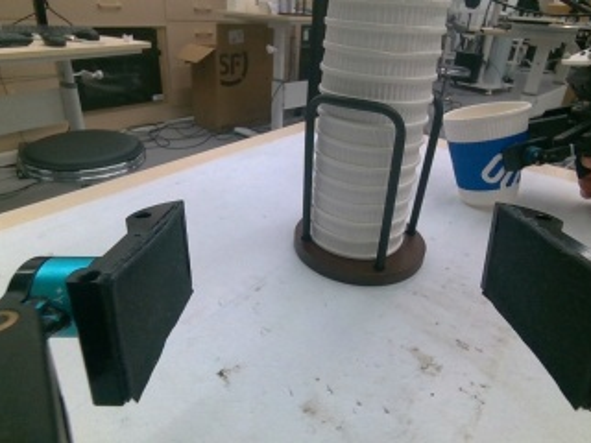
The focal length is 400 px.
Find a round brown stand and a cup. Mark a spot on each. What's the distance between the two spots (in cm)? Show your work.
Round brown stand: at (351, 272), depth ~ 29.1 cm
Cup: at (484, 126), depth ~ 37.8 cm
Difference in the image plane ~ 18.7 cm
Depth difference = 37.8 - 29.1 = 8.7 cm
Straight-line distance = sqrt(difference in the image plane**2 + depth difference**2) = sqrt(18.7**2 + 8.7**2) = 20.6 cm
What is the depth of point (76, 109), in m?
1.718
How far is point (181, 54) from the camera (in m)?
2.509
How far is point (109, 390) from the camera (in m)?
0.071
